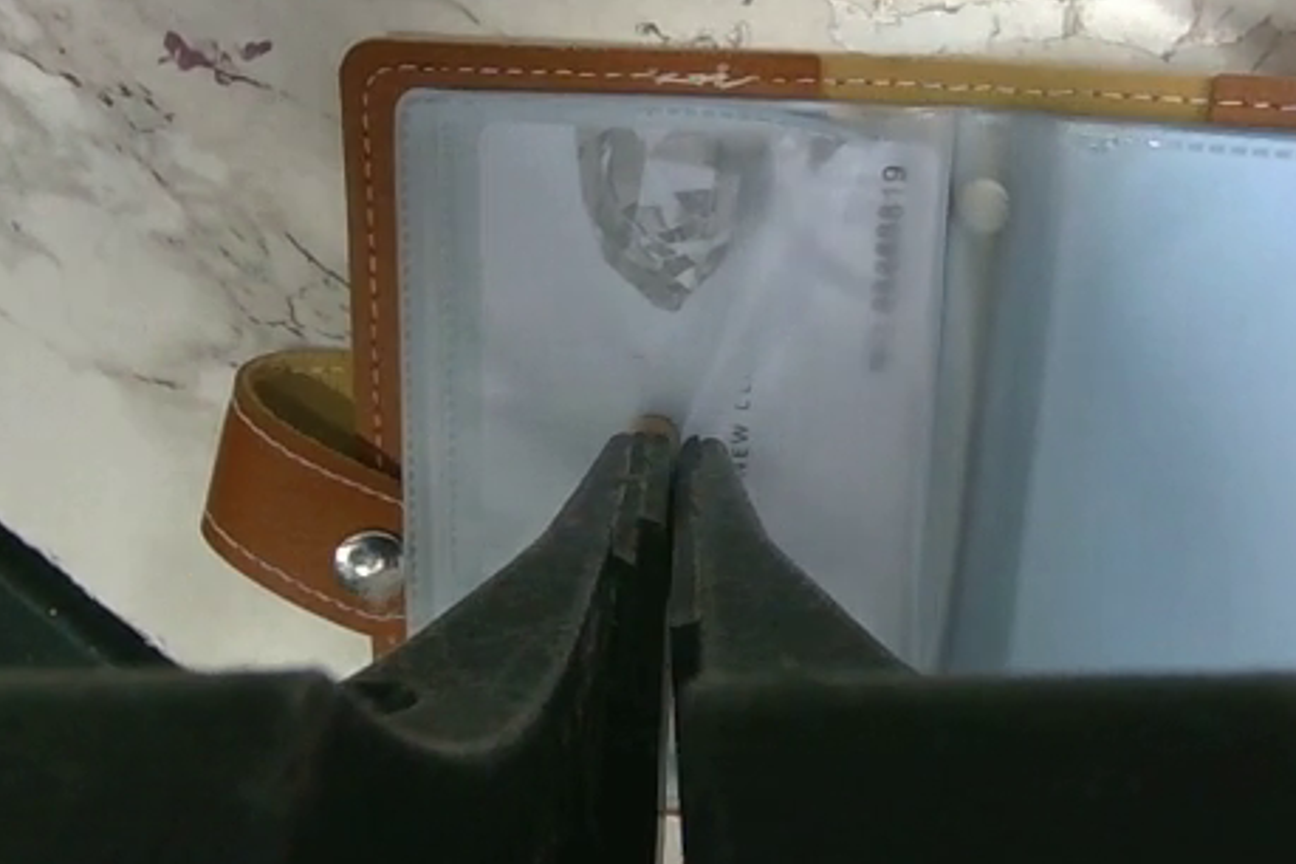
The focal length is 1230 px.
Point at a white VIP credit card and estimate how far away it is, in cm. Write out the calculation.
Pixel: (673, 252)
Edges: (404, 356), (934, 380)
Apparent size = √((934 − 404)² + (380 − 356)²) = 531 px
Actual size ≈ 6.6 cm
Distance from the camera = focal length × actual size / apparent size = 1230 × 6.6 / 531 = 15.3 cm
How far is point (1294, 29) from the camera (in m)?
0.137
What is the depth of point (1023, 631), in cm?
15.5
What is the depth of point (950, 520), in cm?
15.3
